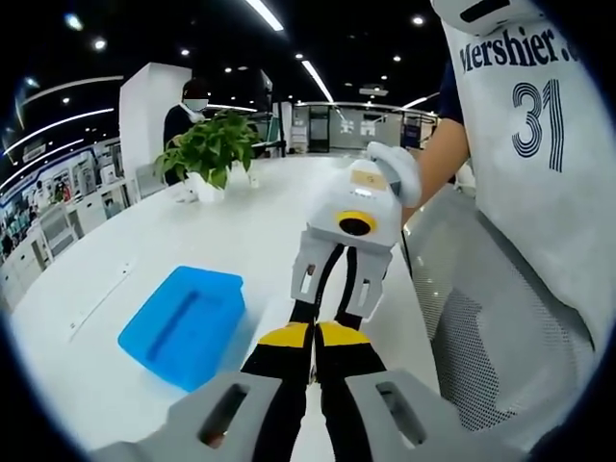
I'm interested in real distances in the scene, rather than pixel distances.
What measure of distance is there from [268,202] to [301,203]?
11.5cm

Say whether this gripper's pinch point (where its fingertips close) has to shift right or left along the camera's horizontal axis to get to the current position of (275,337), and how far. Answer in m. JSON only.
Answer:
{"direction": "left", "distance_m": 0.021}

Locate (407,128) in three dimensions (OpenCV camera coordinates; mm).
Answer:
(2851, -3049, 4917)

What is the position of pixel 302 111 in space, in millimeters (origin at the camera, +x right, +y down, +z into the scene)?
(-244, -3626, 5311)

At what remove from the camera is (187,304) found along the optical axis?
262 mm

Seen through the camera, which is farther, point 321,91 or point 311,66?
point 321,91

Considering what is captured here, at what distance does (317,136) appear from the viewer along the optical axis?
555.0cm

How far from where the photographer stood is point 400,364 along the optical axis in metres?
0.181

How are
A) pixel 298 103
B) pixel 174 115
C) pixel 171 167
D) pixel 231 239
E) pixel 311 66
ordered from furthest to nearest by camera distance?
pixel 298 103 > pixel 311 66 > pixel 174 115 > pixel 171 167 > pixel 231 239

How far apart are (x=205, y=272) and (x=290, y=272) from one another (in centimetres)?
14.3

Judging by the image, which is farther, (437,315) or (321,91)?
(321,91)

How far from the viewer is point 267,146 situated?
1737mm

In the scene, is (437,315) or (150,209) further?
(150,209)

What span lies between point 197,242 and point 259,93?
64.20 inches

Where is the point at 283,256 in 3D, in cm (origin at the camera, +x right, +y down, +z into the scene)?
(-5.3, 4.8, 38.9)

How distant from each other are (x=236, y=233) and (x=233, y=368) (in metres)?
0.343

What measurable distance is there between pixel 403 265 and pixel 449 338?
17.3 centimetres

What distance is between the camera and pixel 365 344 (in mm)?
80

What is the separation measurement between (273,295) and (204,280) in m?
0.109

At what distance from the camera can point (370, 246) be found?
0.542ft

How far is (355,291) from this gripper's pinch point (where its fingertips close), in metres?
0.060

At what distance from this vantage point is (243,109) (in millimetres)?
4776

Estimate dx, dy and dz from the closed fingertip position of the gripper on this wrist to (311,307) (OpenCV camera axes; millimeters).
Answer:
(-3, 5, 45)

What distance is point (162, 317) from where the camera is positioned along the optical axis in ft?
0.700

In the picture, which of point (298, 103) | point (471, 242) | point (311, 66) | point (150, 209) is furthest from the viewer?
point (298, 103)

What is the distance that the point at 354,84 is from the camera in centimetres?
417.2

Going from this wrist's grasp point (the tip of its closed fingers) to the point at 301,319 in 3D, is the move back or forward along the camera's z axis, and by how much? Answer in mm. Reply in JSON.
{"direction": "forward", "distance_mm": 42}
